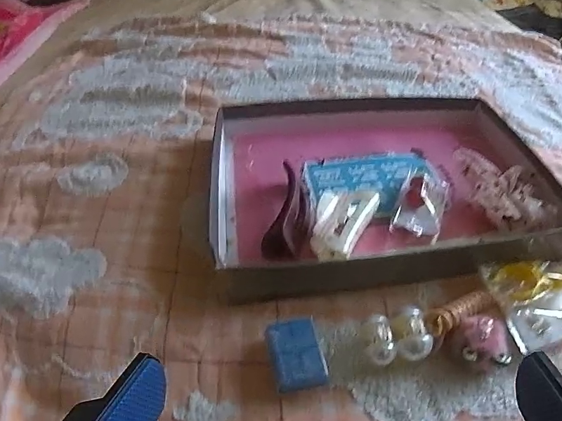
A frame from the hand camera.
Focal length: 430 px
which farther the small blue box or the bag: the bag
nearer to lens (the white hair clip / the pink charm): the pink charm
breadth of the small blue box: 31 mm
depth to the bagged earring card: 292 mm
